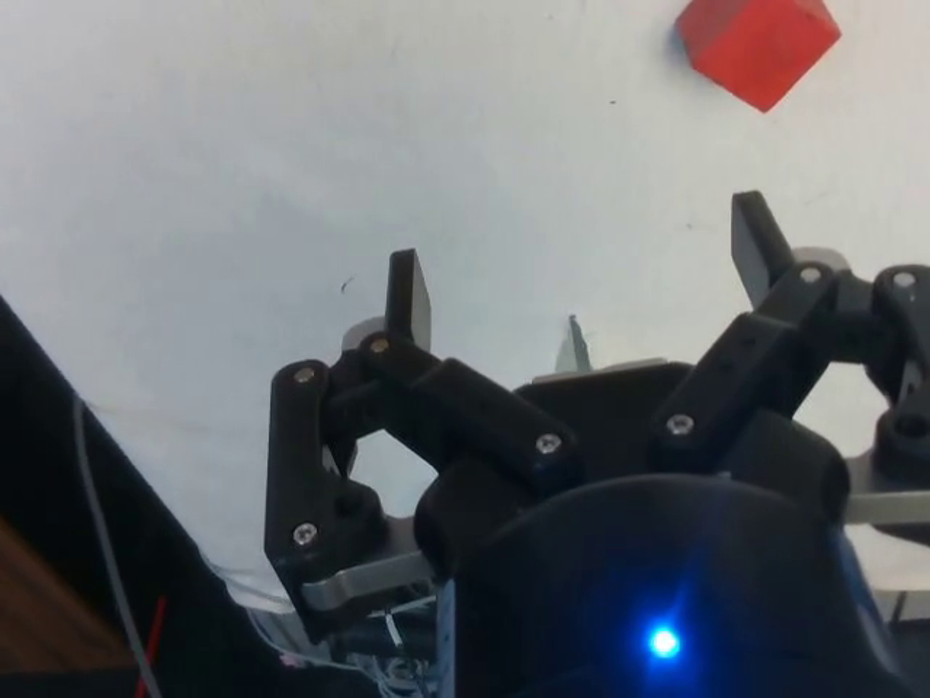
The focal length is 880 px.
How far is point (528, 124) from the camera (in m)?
0.50
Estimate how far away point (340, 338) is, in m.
0.63
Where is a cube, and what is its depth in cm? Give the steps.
Position in the image: (757, 44)
Edges: (688, 55), (821, 55)
Size in pixels = 821 - 688 = 133 px
Real size: about 6.0 cm
Distance from the camera = focal length * real size / size in pixels = 880 * 6.0 / 133 = 39.7 cm
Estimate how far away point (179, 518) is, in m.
0.80
